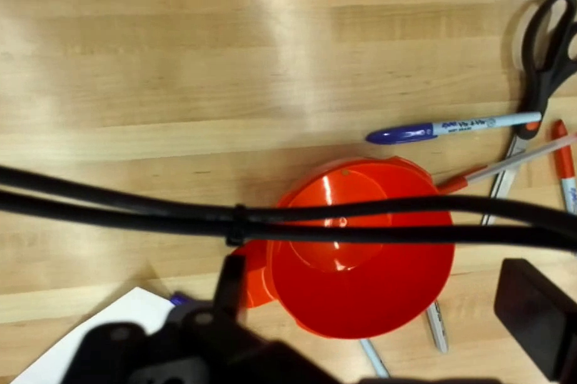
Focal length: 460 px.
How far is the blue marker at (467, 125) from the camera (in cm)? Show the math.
Real size ≈ 14.5 cm
Edge pixels: (365, 139), (540, 116)
Size in the image = √((540 - 365)² + (139 - 116)²) = 177 px
Distance = focal length × real size / size in the image = 460 × 14.5 / 177 = 37.7 cm
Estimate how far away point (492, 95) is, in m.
0.390
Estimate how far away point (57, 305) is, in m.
0.394
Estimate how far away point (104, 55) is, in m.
0.337
